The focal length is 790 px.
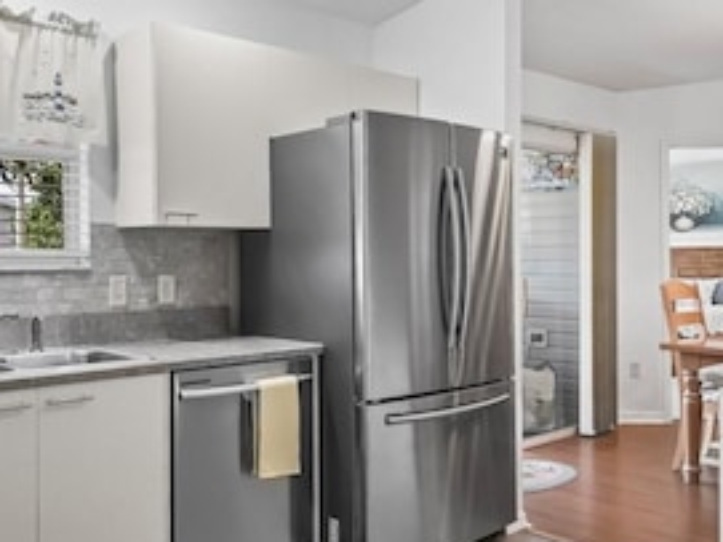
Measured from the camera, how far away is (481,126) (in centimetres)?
360

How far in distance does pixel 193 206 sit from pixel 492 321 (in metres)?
1.33

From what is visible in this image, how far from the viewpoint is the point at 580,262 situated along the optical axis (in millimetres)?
5639

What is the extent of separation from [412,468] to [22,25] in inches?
86.8

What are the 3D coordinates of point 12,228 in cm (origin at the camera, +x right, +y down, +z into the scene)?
(-133, -16, 297)

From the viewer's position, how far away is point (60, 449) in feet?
7.72

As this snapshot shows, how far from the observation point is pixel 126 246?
10.5 ft

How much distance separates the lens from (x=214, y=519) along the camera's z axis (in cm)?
271

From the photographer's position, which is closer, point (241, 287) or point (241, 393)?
point (241, 393)

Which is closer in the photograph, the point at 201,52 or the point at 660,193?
the point at 201,52

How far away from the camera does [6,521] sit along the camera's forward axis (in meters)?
2.24

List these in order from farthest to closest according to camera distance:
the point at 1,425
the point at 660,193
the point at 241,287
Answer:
the point at 660,193
the point at 241,287
the point at 1,425

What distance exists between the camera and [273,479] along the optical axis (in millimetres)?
2854

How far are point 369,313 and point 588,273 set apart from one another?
3119 mm

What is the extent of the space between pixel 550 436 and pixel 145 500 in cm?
353

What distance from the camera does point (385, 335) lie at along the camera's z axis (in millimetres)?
2969

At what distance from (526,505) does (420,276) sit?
1.59 m

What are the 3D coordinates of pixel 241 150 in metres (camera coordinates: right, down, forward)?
(-0.49, -0.48, 3.18)

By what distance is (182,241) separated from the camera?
11.0ft

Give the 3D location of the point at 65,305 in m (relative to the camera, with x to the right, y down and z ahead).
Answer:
(-1.15, 0.14, 3.02)

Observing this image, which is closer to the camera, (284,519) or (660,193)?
(284,519)

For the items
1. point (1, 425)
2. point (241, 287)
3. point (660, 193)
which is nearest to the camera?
point (1, 425)

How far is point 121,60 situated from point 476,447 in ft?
6.97
